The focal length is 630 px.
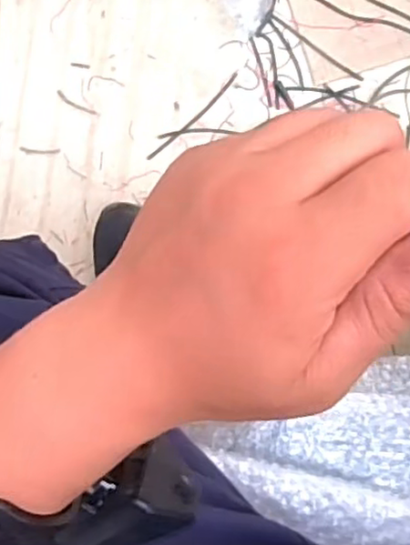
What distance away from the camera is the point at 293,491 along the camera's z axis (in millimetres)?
481

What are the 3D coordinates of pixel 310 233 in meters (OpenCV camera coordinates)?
(0.027, -0.010, 0.160)

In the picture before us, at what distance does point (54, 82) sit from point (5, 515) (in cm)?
66.9

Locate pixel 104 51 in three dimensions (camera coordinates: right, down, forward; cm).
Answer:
(-12.9, -28.3, 78.2)

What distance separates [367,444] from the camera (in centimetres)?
51.8

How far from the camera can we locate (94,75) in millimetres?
781

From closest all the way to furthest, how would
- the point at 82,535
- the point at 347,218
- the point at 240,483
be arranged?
the point at 347,218, the point at 82,535, the point at 240,483

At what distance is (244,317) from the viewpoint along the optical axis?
16.9 cm

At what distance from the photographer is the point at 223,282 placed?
6.67 inches

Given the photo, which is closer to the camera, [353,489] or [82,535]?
[82,535]

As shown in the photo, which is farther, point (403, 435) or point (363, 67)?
point (363, 67)

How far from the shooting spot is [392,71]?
0.729 m

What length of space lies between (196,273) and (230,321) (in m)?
0.016

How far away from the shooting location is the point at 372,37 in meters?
0.727

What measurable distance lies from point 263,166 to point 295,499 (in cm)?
36.6

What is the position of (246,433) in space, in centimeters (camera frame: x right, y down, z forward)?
(3.4, 12.8, 53.0)

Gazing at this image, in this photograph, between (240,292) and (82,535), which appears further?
(82,535)

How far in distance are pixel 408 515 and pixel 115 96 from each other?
55.8cm

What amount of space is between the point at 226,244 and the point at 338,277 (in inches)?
1.19

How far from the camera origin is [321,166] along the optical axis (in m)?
0.169

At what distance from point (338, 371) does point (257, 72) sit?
638mm

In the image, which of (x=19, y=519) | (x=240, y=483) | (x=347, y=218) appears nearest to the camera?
(x=347, y=218)

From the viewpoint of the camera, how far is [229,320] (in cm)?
17.1
